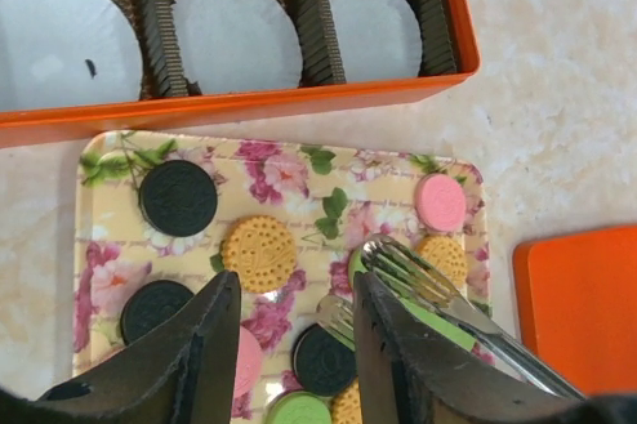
Suppose the black cookie at column 178, row 193 is rotated so it points at the pink cookie at column 440, row 193. Does it then point left or right in the camera's view? right
Suppose a light puff of air blows the pink cookie at column 440, row 193 slightly toward the camera's left. Do the pink cookie at column 440, row 193 and the orange cookie at column 257, row 248 end up closer together or further apart? closer together
